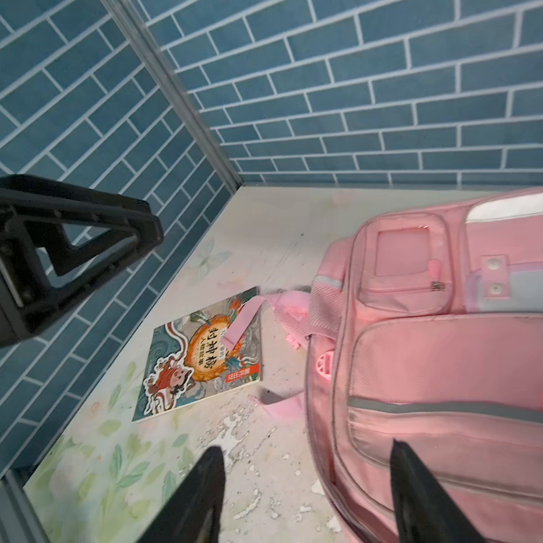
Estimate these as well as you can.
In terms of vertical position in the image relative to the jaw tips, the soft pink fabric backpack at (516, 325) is further up.
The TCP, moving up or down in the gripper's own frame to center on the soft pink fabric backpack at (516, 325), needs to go 8 cm down.
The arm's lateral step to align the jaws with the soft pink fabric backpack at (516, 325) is 21 cm to the right.
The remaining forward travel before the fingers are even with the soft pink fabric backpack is 19 cm.
